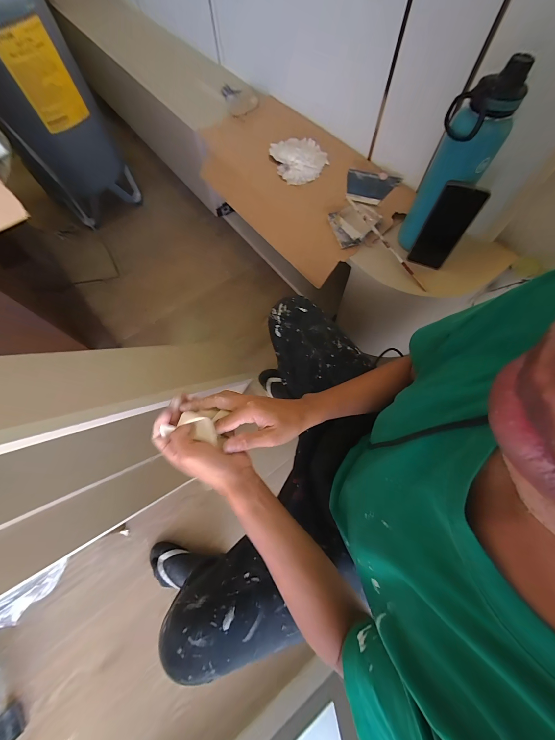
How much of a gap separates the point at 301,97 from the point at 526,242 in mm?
712

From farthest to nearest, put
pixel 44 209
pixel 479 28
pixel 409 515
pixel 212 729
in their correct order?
1. pixel 44 209
2. pixel 212 729
3. pixel 479 28
4. pixel 409 515

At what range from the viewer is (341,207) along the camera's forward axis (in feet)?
2.19

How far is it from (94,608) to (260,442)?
0.90 meters

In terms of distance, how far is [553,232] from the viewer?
21.67 inches

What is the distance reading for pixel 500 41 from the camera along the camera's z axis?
471 millimetres

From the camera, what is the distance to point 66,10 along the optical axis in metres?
1.27

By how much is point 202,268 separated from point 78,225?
0.63 m

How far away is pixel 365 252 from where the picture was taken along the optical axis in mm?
626

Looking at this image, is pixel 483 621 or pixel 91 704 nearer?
pixel 483 621

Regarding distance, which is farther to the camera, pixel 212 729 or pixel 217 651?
pixel 212 729

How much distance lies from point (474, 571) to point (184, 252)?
56.13 inches

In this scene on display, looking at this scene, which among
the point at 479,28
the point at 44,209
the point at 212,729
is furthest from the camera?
the point at 44,209

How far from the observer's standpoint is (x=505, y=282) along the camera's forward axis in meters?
0.64

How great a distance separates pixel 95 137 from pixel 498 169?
5.233ft

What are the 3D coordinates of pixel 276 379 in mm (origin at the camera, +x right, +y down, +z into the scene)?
(-5, 33, 955)

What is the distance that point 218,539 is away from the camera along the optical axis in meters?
0.82

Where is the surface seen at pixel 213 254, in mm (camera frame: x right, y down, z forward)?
(-322, -578, 1312)

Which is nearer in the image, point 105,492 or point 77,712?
point 105,492

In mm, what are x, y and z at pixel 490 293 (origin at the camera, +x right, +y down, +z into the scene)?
(540, -193, 665)

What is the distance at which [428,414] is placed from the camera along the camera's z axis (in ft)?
0.88

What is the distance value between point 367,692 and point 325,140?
1.07m

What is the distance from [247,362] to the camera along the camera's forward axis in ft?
3.56
